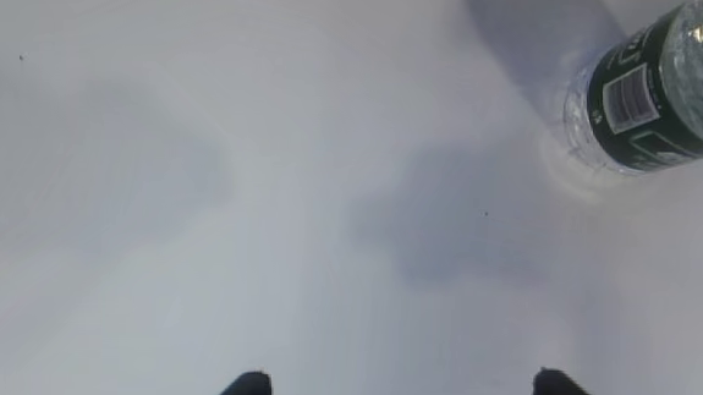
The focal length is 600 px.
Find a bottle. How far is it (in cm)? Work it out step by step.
Position in the image: (688, 92)
Edge pixels: (664, 16), (697, 158)
Size in pixels = √((697 - 664)² + (158 - 16)²) = 146 px
Real size ≈ 5.2 cm
Depth = focal length × real size / size in pixels = 600 × 5.2 / 146 = 21.4 cm
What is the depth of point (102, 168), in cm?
24.7
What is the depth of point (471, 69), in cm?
27.7
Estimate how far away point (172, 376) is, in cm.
25.3
